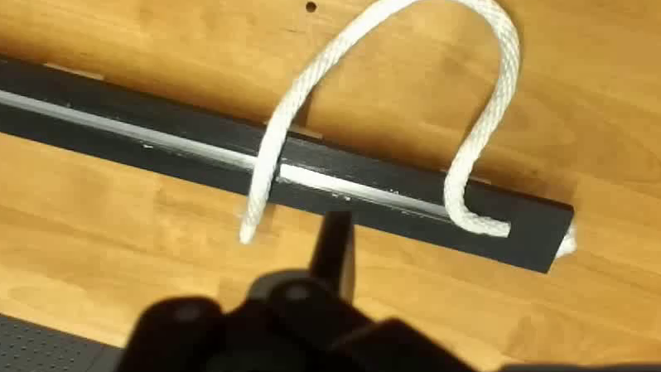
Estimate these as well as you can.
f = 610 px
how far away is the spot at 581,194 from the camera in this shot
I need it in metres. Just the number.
0.554

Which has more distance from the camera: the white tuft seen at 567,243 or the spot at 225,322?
white tuft seen at 567,243

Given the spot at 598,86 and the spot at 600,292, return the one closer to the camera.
spot at 598,86

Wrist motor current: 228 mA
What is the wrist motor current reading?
The wrist motor current reads 228 mA.

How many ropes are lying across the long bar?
Just one.

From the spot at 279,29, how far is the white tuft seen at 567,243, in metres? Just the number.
0.320

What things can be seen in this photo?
A white rope, a long black bar with a pale strip along it, a white tuft at the bar's end, a wooden surface, a perforated grey surface in the corner and part of a dark gripper.

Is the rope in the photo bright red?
No, the rope is white.

